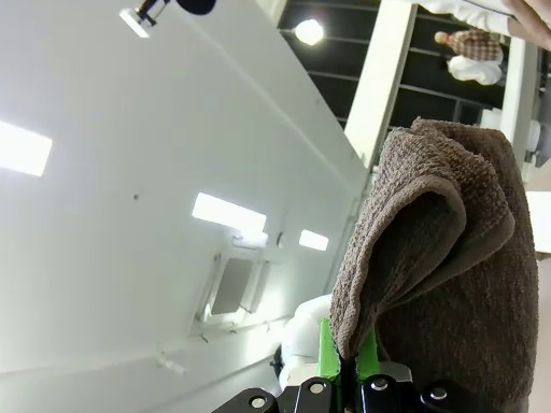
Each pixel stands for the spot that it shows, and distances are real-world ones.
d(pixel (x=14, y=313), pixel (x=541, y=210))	2.02 m
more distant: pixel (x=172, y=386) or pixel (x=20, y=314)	pixel (x=172, y=386)
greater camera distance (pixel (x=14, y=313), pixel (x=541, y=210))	pixel (x=14, y=313)
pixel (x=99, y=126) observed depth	1.81 m
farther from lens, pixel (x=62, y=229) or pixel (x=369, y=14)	pixel (x=369, y=14)
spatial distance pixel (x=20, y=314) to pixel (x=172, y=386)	1.60 m
